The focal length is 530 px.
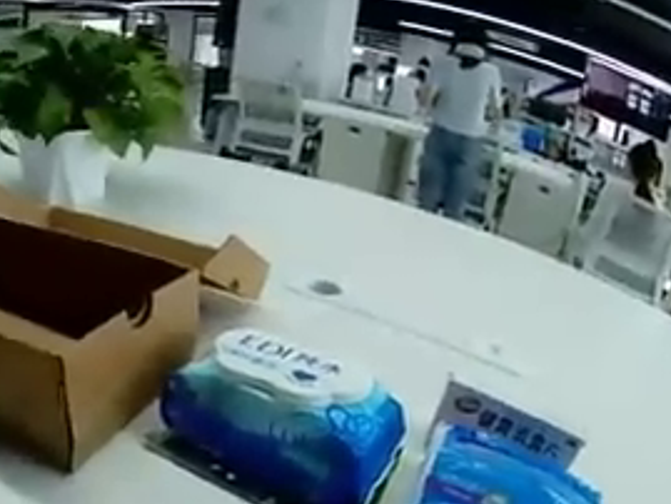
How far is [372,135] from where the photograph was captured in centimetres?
332.8

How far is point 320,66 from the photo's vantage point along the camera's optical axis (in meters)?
5.694

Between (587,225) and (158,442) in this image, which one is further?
(587,225)

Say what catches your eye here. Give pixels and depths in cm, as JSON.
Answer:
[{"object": "potted plant", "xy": [73, 88], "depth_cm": 67.6}]

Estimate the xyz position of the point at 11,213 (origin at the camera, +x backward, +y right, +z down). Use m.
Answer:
(-0.525, -0.363, -0.061)

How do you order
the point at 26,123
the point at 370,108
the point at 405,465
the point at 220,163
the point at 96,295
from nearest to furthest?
the point at 405,465, the point at 96,295, the point at 26,123, the point at 220,163, the point at 370,108

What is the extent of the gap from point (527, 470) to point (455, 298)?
0.420m

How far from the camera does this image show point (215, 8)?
6051mm

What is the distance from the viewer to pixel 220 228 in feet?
2.522

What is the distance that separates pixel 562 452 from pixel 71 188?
0.749 meters

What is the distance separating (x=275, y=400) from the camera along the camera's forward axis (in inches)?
11.80

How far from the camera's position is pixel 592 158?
3221mm

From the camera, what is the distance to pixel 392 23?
6.817m

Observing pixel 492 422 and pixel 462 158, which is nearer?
pixel 492 422

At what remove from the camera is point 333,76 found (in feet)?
19.550

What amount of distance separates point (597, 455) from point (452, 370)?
0.171 m

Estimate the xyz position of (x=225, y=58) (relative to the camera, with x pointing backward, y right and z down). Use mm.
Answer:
(-6103, -1180, -2413)

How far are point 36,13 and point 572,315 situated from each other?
720.3cm
